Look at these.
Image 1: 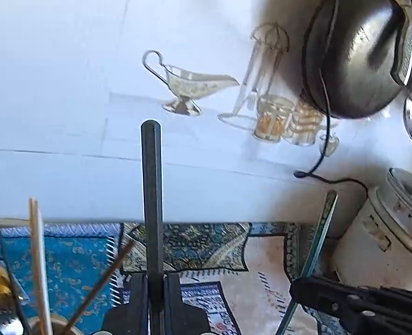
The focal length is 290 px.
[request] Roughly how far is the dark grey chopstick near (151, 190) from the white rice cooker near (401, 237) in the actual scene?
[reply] ~0.501 m
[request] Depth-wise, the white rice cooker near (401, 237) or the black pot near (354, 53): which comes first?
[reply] the black pot
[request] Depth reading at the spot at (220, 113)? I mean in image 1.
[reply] ~0.408 m
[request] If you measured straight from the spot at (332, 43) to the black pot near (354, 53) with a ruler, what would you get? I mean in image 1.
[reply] ~0.036 m
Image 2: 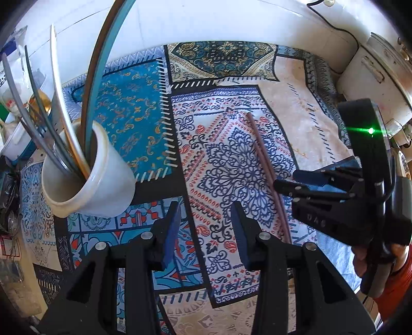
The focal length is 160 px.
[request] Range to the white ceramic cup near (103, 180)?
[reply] ~0.107 m
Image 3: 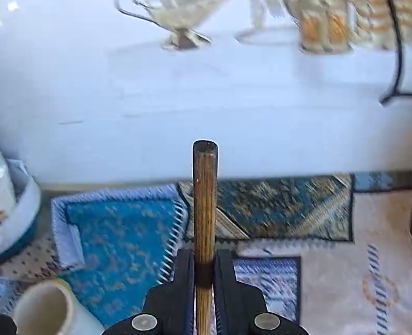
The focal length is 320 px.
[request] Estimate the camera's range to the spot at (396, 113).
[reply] ~0.316 m
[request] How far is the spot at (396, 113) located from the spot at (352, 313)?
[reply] ~0.237 m
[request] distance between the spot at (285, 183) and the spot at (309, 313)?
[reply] ~0.170 m
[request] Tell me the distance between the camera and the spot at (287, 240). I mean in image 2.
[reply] ~0.172 m
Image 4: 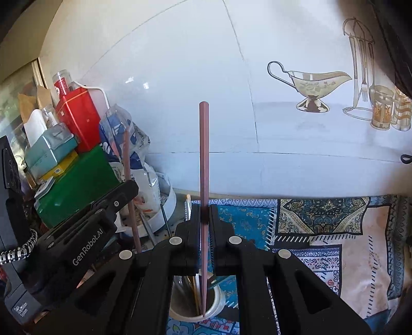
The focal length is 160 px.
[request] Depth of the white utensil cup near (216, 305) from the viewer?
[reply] ~0.164 m
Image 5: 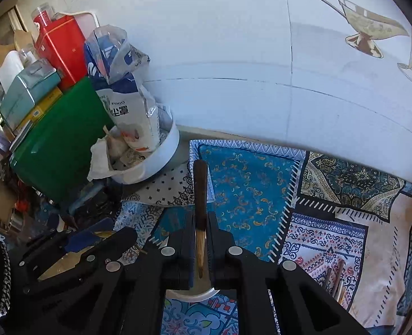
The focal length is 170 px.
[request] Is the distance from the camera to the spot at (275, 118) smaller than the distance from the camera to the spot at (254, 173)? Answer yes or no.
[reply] yes
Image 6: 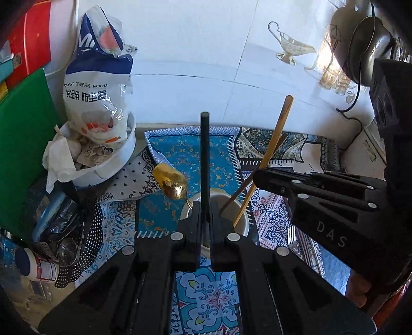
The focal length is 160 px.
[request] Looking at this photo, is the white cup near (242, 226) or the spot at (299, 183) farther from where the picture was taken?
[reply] the white cup near (242, 226)
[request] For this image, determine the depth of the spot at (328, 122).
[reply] ~0.384 m
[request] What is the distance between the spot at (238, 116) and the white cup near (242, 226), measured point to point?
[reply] ~0.266 m
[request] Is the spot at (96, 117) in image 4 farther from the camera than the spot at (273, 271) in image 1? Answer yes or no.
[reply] no
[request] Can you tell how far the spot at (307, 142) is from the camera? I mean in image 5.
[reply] ~0.267 m
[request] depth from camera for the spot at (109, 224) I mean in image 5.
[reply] ~0.144 m
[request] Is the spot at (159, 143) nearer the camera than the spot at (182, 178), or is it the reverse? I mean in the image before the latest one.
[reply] the spot at (159, 143)
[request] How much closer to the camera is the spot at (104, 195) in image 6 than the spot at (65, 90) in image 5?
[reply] 0.069 m
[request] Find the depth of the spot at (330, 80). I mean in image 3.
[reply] ~0.314 m
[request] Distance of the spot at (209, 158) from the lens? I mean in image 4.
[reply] ~0.335 m
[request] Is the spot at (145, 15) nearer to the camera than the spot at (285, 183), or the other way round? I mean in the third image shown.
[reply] the spot at (145, 15)
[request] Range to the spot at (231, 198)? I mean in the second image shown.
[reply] ~0.192 m
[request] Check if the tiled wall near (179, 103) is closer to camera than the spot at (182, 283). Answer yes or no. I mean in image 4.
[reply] no
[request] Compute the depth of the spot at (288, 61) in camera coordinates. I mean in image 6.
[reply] ~0.250 m
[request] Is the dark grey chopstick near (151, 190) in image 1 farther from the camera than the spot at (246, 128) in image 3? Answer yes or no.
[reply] no
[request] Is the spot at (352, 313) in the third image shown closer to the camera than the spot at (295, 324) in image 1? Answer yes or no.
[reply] yes
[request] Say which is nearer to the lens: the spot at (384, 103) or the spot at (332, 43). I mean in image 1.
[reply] the spot at (332, 43)
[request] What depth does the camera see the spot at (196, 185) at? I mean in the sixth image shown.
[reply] ~0.329 m
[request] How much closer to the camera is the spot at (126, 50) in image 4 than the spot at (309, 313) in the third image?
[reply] 0.107 m
